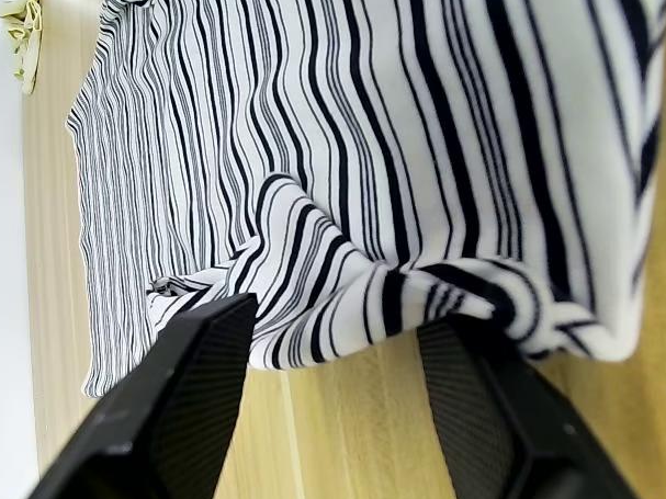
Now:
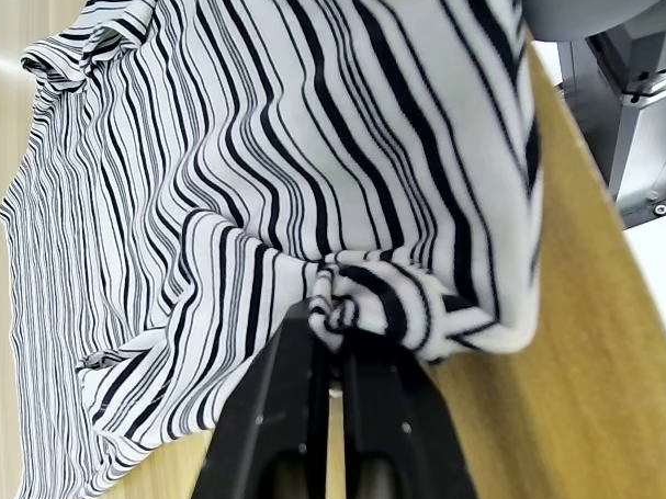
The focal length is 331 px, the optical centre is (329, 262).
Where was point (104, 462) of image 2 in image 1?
hidden
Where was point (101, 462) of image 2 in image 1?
hidden
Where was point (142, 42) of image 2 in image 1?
out of view
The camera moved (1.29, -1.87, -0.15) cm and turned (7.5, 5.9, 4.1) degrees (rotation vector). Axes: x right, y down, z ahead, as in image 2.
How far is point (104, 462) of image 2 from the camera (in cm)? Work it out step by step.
Same point in image 1: hidden, so can't triangulate
Depth: about 17.0 cm
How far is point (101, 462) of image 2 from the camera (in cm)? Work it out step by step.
Same point in image 1: hidden, so can't triangulate
Depth: about 17.3 cm
